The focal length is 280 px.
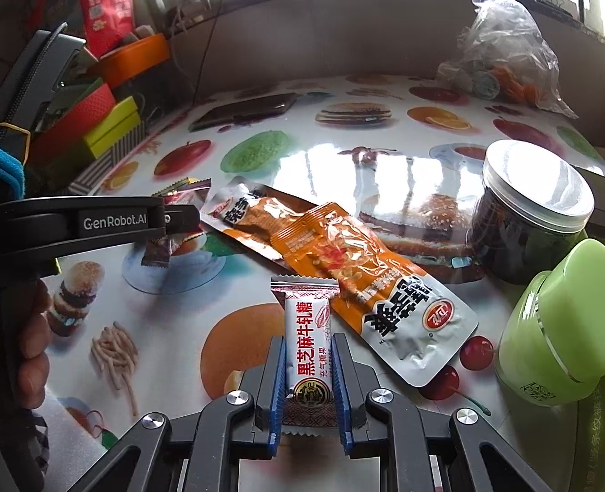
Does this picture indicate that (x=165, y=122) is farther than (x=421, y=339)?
Yes

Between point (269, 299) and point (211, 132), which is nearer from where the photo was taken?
point (269, 299)

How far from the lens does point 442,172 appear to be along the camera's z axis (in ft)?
0.678

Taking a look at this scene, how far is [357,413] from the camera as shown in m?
0.068

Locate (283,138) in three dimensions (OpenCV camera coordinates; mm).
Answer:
(-22, -120, 294)

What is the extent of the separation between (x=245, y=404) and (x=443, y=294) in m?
0.111

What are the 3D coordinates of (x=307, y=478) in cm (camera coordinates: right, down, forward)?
(0.2, 9.8, 8.8)

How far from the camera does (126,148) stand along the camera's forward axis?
44.4cm

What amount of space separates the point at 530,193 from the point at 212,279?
18.6 cm

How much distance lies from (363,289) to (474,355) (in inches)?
2.64

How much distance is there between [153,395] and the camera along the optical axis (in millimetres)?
126

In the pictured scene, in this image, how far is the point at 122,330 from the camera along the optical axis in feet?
0.527

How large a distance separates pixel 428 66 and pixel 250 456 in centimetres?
60.5

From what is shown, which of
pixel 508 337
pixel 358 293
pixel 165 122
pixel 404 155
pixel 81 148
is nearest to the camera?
pixel 508 337

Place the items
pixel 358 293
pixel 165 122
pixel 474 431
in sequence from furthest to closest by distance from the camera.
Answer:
pixel 165 122 > pixel 358 293 > pixel 474 431

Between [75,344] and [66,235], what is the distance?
166mm

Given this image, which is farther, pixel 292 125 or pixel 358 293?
pixel 292 125

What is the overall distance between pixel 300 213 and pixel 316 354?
11.1 cm

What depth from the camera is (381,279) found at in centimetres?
14.0

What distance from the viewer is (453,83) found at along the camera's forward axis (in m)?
0.349

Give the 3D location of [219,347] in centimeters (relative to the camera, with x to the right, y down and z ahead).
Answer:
(-4.5, 5.4, 14.0)

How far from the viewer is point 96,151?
1.249 ft

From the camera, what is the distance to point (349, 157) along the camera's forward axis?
0.241m
